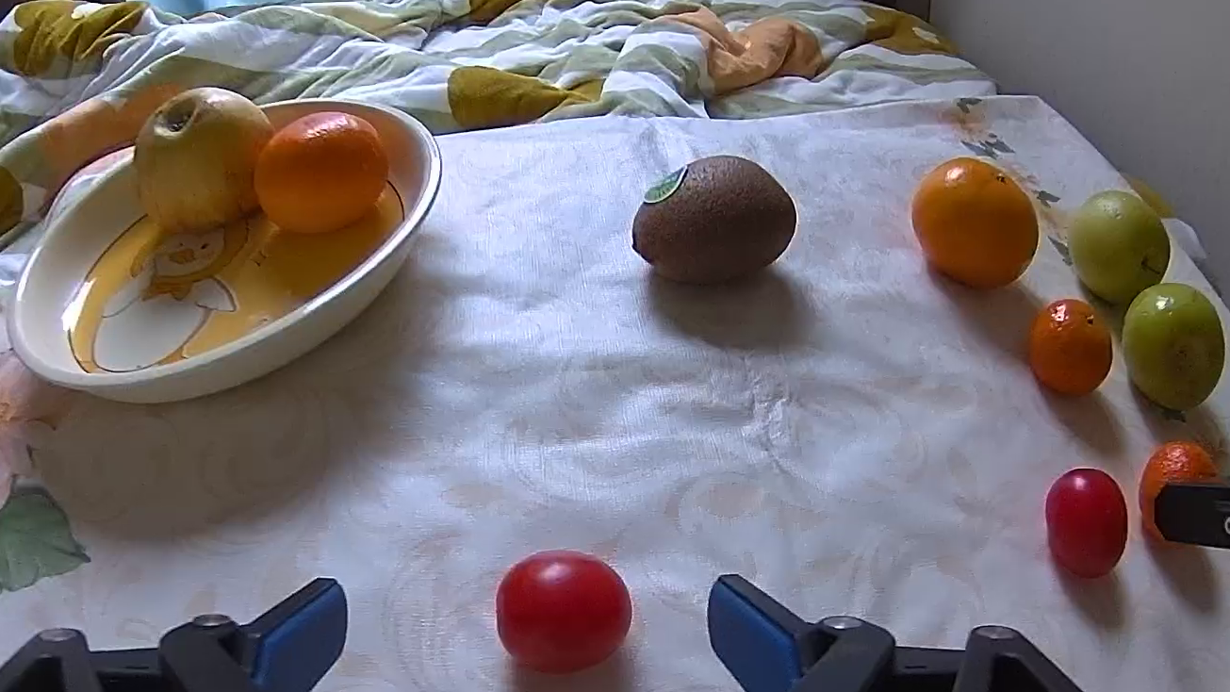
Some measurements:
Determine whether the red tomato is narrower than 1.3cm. no
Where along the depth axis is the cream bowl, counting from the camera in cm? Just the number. 23.1
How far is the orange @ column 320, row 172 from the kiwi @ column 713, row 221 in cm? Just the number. 15.0
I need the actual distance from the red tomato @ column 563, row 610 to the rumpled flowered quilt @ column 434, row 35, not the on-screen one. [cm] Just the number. 100.8
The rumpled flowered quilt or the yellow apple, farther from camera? rumpled flowered quilt
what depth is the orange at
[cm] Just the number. 25.5
